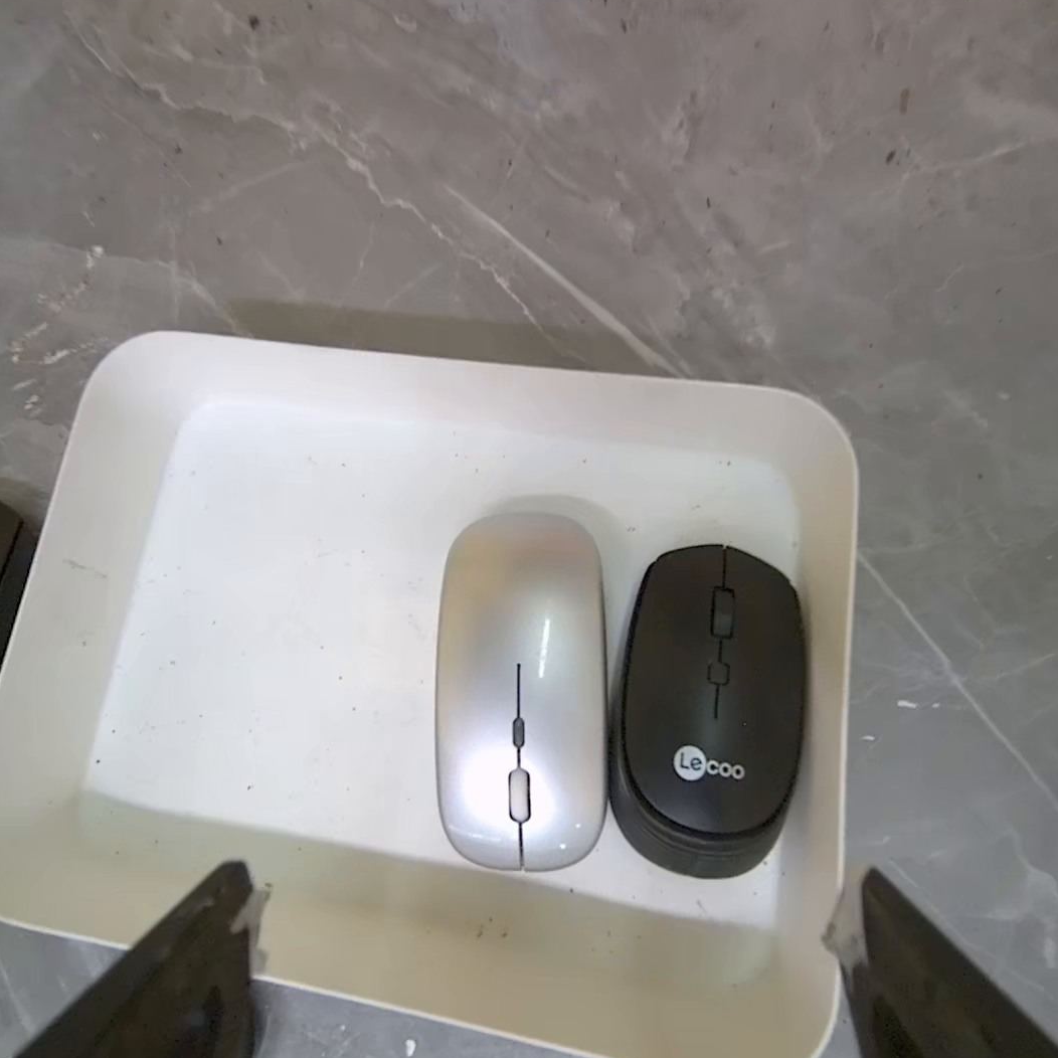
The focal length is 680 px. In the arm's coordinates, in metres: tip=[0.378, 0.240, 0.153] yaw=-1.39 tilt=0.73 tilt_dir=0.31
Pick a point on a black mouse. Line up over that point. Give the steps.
Black mouse: pixel (704, 741)
Spot straight below the gripper: (569, 792)
Error right in the image ≈ 0.041 m
Error up in the image ≈ 0.016 m
Image right, in the arm's axes = (cos(yaw), sin(yaw)) = (cos(-1.39), sin(-1.39)) = (0.180, -0.984)
Image up, in the arm's axes = (-sin(yaw), cos(yaw)) = (0.984, 0.180)
Move = error right * image right + error up * image up = 0.041 * (0.180, -0.984) + 0.016 * (0.984, 0.180) = (0.023, -0.037) m
Goal = tip + move = (0.378, 0.240) + (0.023, -0.037) = (0.401, 0.203) m
Length of the move = sqrt(0.023^2 + (-0.037)^2) = 0.044 m
Lined up already (within 0.02 m)? 0.044 >= 0.02, so no
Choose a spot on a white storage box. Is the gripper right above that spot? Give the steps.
White storage box: pixel (214, 687)
Spot straight below the gripper: (569, 792)
Error right in the image ≈ -0.139 m
Error up in the image ≈ 0.030 m
Image right, in the arm's axes = (cos(yaw), sin(yaw)) = (cos(-1.39), sin(-1.39)) = (0.180, -0.984)
Image up, in the arm's axes = (-sin(yaw), cos(yaw)) = (0.984, 0.180)
Move = error right * image right + error up * image up = -0.139 * (0.180, -0.984) + 0.030 * (0.984, 0.180) = (0.004, 0.142) m
Goal = tip + move = (0.378, 0.240) + (0.004, 0.142) = (0.382, 0.382) m
Length of the move = sqrt(0.004^2 + 0.142^2) = 0.142 m
Lined up (within 0.02 m)? 0.142 >= 0.02, so no
